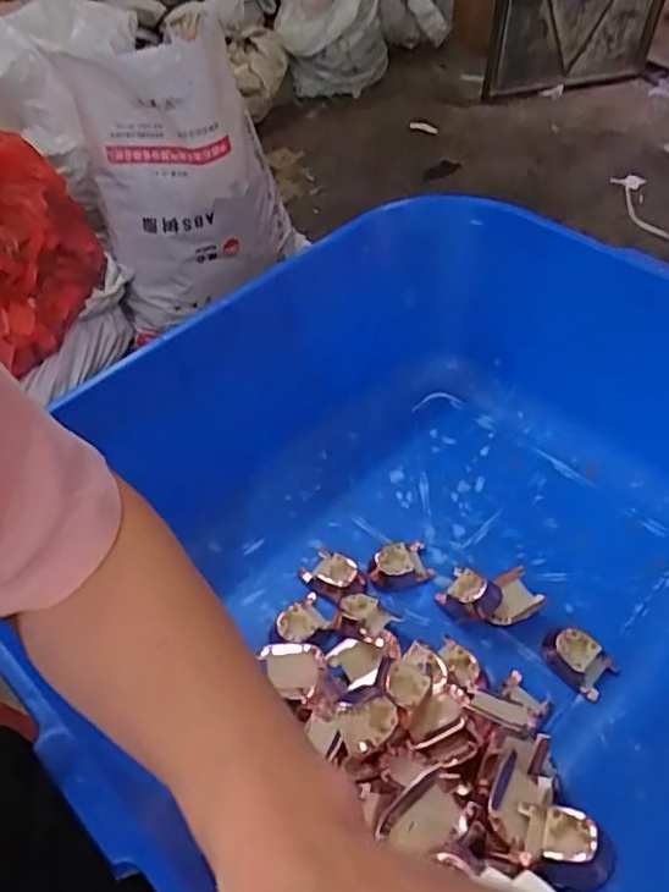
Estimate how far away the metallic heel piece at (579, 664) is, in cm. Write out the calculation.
Opposite edges: (542, 644), (599, 694)
Real span: about 6.0 cm
Apparent span = sqrt((599 - 542)^2 + (694 - 644)^2) = 76 px
Focal length: about 700 px
Distance = focal length * real span / apparent span = 700 * 6.0 / 76 = 55.3 cm
